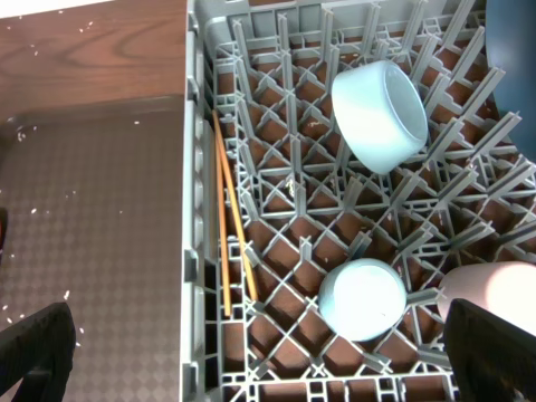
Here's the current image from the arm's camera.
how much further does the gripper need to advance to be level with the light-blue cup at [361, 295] Still 160 millimetres.
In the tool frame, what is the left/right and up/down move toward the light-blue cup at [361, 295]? It's 80 millimetres to the right and 119 millimetres down.
